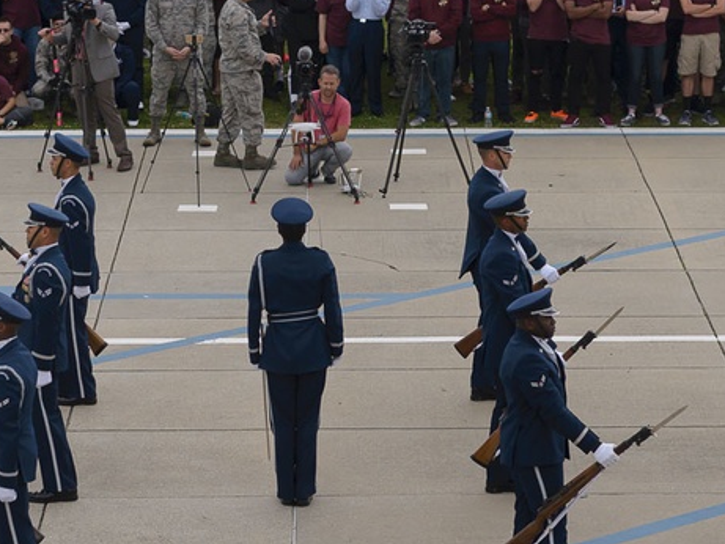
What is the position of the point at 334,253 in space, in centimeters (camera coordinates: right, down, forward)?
(-25, -16, 1716)

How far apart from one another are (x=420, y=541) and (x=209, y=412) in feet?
8.18

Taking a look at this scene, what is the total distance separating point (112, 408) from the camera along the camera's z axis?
14.0 metres

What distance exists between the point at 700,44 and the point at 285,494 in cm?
1005

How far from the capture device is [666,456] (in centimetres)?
1329

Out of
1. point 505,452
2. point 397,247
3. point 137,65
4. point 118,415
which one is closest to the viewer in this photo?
point 505,452

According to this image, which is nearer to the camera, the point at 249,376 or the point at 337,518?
the point at 337,518

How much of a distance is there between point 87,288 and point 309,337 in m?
2.33

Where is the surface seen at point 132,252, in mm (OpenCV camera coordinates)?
(-2030, -174, 17153)

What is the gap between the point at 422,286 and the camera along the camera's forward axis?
1645 centimetres

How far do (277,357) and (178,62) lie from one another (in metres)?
8.15

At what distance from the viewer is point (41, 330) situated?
40.9 ft

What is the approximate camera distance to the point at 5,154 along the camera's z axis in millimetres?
19768

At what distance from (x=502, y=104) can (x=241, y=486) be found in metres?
9.16

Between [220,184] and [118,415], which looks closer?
[118,415]

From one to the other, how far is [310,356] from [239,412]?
1754 mm

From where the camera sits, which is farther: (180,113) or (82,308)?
(180,113)

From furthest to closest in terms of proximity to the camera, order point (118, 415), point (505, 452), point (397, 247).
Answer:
point (397, 247) > point (118, 415) > point (505, 452)

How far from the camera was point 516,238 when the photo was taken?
13.1 meters

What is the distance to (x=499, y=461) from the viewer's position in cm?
1154

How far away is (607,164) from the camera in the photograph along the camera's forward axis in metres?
19.7

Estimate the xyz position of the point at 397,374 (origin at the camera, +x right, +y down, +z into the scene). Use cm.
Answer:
(26, 77, 1467)

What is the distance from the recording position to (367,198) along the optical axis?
18613 millimetres
